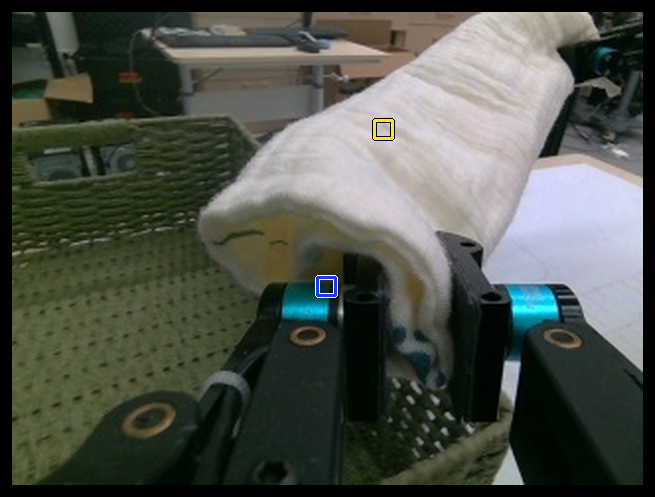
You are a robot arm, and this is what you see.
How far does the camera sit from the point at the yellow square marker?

About 6.5 inches.

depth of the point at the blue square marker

About 3.4 inches.

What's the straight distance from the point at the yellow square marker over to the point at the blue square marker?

About 3.9 inches.

